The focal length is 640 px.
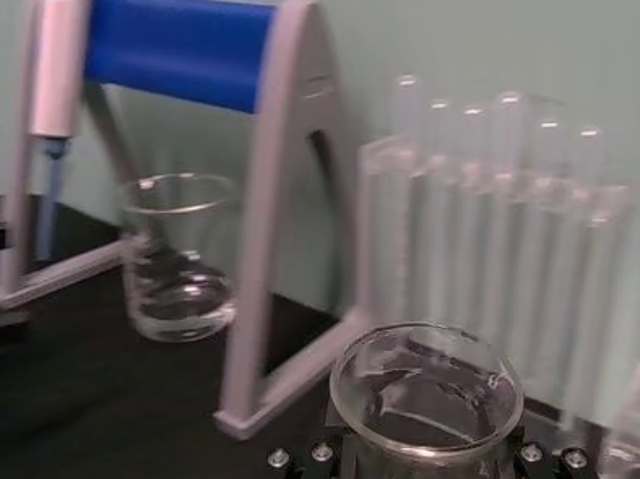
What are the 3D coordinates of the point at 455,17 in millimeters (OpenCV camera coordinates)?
(89, -146, 404)

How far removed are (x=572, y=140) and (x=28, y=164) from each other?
43.8 cm

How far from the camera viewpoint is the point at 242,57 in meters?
0.408

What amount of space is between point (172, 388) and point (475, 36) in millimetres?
327

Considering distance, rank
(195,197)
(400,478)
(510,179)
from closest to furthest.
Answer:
(400,478)
(510,179)
(195,197)

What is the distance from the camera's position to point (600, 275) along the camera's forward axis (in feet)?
1.294

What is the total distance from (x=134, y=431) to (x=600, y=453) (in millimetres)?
308

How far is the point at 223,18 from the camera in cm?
41.5

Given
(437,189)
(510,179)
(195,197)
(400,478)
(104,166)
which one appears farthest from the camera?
(104,166)

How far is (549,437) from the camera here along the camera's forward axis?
1.368 feet

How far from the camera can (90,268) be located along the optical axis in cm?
64.4

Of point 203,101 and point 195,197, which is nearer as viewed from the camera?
point 203,101

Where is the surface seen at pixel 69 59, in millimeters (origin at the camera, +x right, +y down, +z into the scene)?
(-186, -135, 490)

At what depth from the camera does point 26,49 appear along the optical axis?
523mm

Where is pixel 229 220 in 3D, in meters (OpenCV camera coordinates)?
(-0.072, -0.017, 0.533)

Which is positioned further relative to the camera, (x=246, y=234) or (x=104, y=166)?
(x=104, y=166)

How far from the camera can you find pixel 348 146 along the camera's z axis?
44.1cm

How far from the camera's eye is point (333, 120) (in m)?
0.422

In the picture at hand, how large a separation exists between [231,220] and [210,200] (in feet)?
0.107

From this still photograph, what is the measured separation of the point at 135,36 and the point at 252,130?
138mm

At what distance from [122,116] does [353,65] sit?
1.047 feet

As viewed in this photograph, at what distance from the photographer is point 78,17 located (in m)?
0.484

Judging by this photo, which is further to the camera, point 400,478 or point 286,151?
point 286,151
